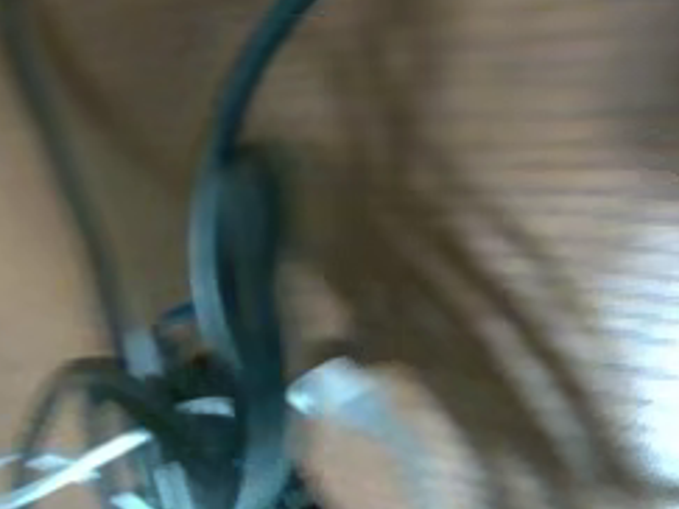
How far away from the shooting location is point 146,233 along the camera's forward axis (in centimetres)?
21.1

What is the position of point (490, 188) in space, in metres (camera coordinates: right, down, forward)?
(0.024, -0.010, 0.149)

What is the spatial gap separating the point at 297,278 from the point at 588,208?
64mm

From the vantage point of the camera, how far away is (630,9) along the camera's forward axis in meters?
0.128

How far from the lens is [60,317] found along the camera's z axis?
0.804 feet

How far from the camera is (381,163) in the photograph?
0.162 metres

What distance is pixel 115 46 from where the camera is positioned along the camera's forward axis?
7.96 inches

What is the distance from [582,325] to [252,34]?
0.270 feet

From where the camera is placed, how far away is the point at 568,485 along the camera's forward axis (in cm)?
15.2

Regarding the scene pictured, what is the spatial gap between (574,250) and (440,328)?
3.1cm

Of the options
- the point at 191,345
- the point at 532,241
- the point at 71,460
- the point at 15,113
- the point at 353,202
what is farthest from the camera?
the point at 71,460

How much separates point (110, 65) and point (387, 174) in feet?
0.258

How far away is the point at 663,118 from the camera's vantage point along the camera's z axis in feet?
0.422

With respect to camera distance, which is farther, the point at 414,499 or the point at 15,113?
the point at 15,113

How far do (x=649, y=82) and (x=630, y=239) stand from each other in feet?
0.074

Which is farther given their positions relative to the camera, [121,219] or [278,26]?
[121,219]

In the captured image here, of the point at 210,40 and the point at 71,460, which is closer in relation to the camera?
the point at 210,40

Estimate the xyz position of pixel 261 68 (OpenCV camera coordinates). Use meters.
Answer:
(-0.015, -0.035, 0.175)

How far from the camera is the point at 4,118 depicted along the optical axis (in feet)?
0.788

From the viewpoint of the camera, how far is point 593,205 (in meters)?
0.138

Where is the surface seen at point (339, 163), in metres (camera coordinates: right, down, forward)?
(0.000, -0.016, 0.168)

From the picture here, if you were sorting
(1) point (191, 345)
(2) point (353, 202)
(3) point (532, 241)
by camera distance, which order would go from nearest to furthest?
(3) point (532, 241) < (2) point (353, 202) < (1) point (191, 345)

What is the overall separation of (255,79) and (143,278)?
0.063 m
